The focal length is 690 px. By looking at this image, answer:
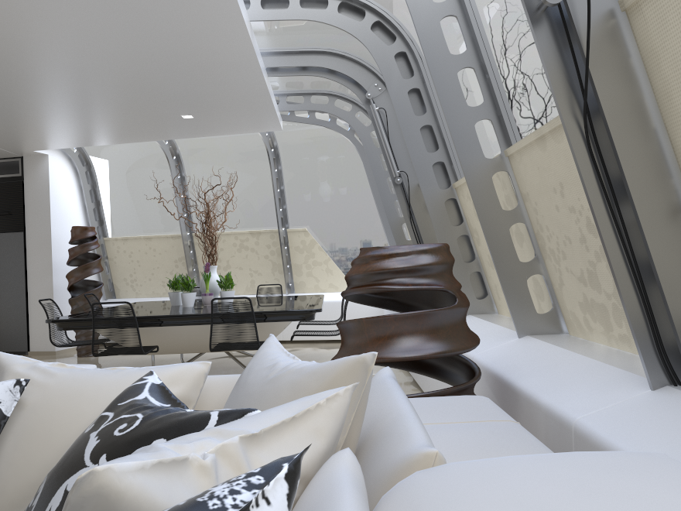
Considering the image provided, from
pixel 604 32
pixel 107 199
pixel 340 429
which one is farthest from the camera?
pixel 107 199

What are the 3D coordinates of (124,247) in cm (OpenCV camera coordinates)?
(-346, -13, 1107)

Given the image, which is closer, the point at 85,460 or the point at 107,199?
the point at 85,460

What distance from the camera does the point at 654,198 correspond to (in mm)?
2084

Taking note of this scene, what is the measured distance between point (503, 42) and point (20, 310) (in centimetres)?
887

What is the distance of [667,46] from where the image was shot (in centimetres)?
190

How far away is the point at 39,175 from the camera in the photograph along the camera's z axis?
10044 mm

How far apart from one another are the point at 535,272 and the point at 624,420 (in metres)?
1.76

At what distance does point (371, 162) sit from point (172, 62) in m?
3.14

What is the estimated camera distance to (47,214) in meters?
10.0

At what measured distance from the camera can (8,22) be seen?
15.6ft

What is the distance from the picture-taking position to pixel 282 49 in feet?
21.8

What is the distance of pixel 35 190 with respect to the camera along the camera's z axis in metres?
10.1

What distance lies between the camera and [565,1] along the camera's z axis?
2099mm

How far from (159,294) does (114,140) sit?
2.99m

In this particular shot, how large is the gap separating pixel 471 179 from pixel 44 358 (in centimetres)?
782

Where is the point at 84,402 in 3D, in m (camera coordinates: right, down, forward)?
(-0.62, 0.36, 1.68)

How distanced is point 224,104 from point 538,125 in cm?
475

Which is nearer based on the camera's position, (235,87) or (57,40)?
(57,40)

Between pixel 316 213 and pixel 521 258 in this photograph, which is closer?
pixel 521 258

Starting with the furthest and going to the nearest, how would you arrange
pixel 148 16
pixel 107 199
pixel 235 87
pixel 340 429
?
pixel 107 199, pixel 235 87, pixel 148 16, pixel 340 429

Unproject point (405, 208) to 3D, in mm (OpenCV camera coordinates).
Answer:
(640, -463, 6786)

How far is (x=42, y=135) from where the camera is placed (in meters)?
8.66
